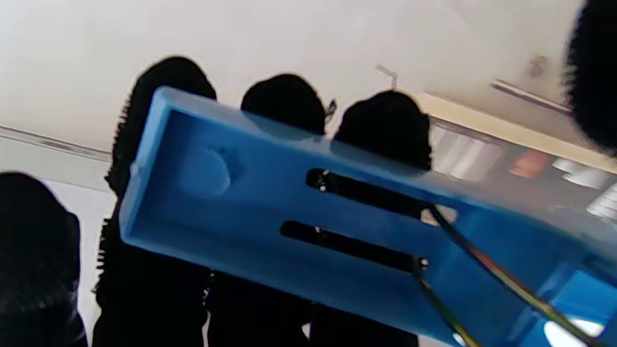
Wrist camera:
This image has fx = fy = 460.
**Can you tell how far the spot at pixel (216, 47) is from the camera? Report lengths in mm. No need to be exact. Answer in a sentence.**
From the viewpoint of this photo, the spot at pixel (216, 47) is 552 mm away.

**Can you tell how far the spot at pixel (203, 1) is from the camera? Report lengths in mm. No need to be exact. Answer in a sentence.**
From the viewpoint of this photo, the spot at pixel (203, 1) is 519 mm away.

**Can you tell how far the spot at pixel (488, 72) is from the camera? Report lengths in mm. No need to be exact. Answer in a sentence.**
From the viewpoint of this photo, the spot at pixel (488, 72) is 699 mm away.

